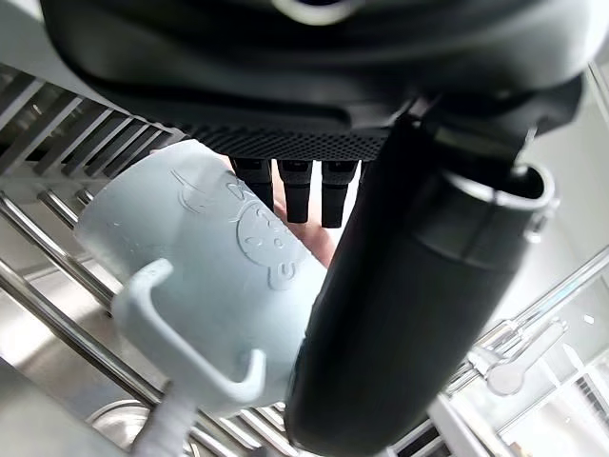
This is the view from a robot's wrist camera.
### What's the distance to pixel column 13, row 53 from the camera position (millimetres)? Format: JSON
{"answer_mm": 78}

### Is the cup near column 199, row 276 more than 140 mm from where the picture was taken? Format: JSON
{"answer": false}

